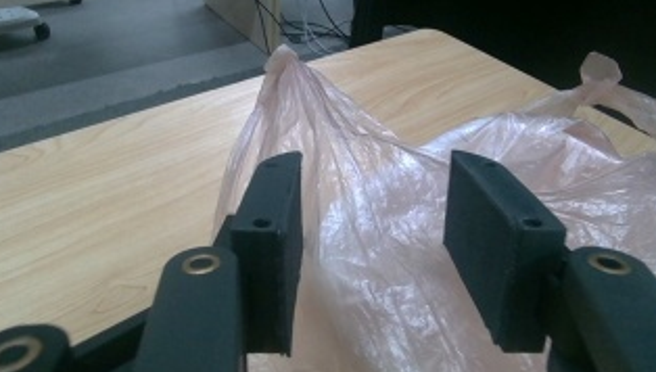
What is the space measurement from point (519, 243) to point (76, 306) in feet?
0.903

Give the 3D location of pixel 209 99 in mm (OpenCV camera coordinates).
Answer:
(-117, -86, 444)

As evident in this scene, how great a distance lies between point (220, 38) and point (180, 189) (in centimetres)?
158.0

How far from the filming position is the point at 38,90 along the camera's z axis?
140.5cm

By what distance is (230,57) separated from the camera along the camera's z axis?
5.505 feet

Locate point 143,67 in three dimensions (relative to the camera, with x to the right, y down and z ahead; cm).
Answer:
(-65.1, -41.7, 156.7)

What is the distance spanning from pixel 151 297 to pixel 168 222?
61 mm

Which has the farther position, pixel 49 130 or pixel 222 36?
pixel 222 36

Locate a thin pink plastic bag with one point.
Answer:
(514, 164)

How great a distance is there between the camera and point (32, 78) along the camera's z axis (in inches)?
57.10

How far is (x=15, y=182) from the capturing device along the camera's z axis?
33.8 cm

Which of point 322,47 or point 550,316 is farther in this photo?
point 322,47

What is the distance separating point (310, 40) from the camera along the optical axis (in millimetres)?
1808

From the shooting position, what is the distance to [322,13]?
1.887 metres

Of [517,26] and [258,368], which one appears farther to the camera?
[517,26]

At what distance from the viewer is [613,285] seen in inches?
2.46

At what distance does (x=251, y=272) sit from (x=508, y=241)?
4.3cm

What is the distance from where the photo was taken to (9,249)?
0.970 ft
